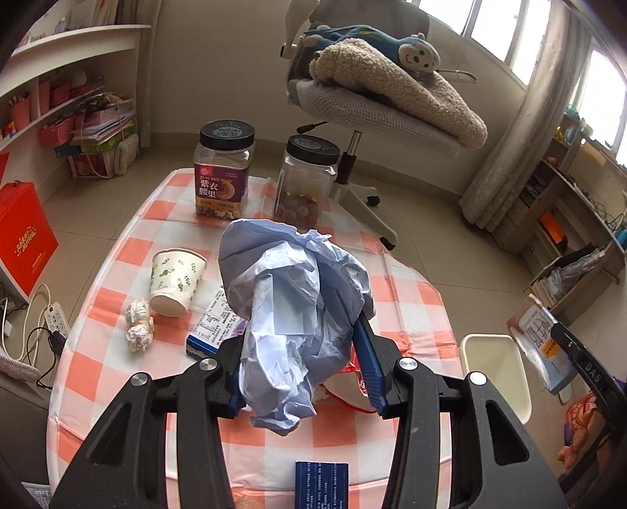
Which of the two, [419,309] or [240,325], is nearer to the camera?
[240,325]

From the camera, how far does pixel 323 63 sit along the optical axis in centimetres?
37.9

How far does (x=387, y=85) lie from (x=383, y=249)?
1.192 ft

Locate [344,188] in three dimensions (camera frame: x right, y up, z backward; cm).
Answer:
(13.2, 25.7, -85.0)

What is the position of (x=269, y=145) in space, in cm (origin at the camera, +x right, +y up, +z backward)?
(-21.7, 62.9, -121.4)

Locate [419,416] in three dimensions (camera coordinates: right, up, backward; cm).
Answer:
(3.0, -4.2, -5.0)

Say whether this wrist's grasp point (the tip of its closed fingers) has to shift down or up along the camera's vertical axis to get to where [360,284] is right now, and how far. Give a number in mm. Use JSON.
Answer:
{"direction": "up", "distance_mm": 24}

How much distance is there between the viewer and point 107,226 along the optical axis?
66.6cm

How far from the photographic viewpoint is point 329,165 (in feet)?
1.270

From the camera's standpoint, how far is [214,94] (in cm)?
96.2

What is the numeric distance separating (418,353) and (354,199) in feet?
2.103

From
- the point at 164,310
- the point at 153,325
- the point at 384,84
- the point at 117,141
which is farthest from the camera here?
the point at 117,141

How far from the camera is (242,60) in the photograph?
0.844 meters

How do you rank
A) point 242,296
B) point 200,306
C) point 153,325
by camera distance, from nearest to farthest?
point 242,296, point 153,325, point 200,306

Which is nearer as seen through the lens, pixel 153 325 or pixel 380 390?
pixel 380 390

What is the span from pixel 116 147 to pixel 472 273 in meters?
1.840

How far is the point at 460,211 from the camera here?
1.446 m

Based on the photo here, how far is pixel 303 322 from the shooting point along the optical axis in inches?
3.59

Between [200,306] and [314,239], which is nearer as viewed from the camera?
[314,239]

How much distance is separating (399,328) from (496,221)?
145.2 cm

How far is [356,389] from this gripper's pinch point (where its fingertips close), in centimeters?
13.8

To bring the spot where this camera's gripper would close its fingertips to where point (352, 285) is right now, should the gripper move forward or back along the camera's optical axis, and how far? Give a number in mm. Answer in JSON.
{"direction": "back", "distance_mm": 31}

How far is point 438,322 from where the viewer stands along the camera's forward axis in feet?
1.295

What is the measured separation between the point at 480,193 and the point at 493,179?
132 mm

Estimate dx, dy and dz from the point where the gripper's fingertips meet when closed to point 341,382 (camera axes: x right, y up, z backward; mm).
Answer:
(33, -89, -89)

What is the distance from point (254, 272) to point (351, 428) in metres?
0.268

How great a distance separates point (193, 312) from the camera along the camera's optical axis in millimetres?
303
